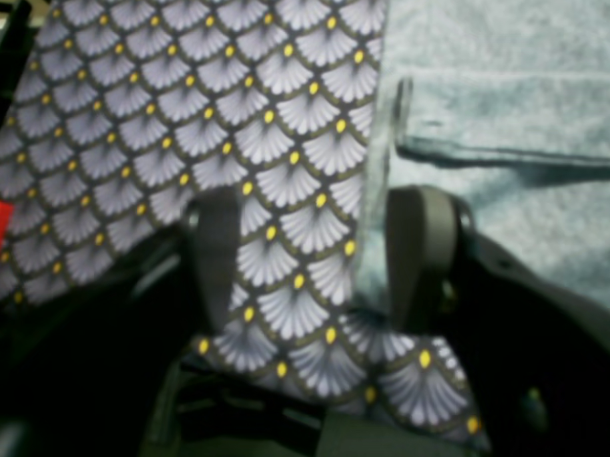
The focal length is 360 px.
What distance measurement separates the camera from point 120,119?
0.712ft

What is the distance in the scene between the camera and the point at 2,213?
216 millimetres

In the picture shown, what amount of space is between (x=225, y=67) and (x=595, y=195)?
19.0 cm

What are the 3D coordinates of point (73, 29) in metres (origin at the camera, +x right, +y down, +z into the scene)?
(-0.152, -0.131, 0.242)

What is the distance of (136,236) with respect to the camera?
19.5 cm

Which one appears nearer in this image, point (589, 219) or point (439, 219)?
point (439, 219)

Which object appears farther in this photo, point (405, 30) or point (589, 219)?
point (405, 30)

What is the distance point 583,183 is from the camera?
0.14m

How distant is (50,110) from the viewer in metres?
0.23

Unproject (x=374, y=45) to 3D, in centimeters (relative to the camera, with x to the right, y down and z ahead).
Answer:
(3.7, -9.6, 18.9)

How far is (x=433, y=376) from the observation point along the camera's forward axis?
0.468 feet

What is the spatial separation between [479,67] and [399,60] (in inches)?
1.45

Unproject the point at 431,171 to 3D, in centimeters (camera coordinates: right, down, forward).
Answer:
(5.3, -2.4, 15.1)

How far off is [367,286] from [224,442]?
0.92 metres

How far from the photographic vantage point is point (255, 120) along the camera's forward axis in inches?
7.67

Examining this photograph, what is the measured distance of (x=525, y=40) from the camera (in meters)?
0.16

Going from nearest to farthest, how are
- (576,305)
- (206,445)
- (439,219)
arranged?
(576,305)
(439,219)
(206,445)

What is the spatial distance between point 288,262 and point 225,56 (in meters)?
0.13

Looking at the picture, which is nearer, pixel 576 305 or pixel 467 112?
pixel 576 305

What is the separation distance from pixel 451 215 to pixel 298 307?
9.8 cm

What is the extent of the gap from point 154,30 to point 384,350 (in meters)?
0.23

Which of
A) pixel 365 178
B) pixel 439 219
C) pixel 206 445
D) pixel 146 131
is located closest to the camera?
pixel 439 219

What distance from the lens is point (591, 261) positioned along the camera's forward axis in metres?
0.13
